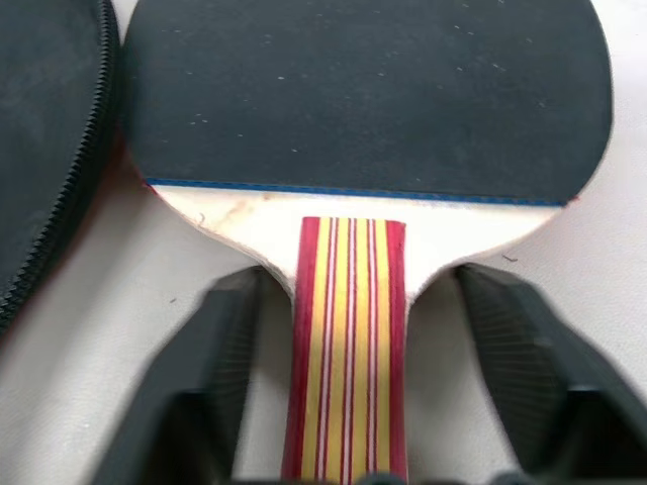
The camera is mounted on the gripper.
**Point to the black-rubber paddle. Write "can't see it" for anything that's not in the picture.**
<369, 95>

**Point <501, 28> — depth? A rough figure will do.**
Estimated at 12 cm.

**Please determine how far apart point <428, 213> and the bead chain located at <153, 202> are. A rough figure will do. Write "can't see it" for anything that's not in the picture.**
can't see it

